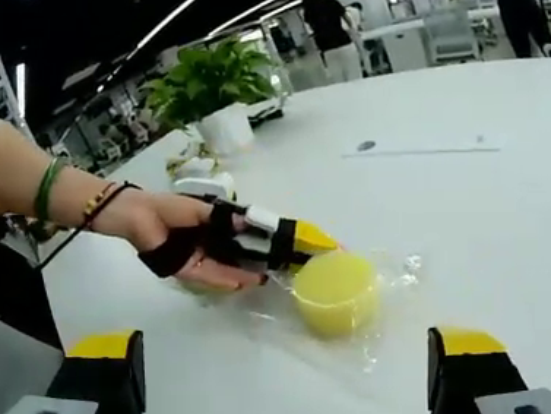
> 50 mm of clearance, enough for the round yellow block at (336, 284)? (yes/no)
no
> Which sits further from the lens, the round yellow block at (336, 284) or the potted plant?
The potted plant is farther.
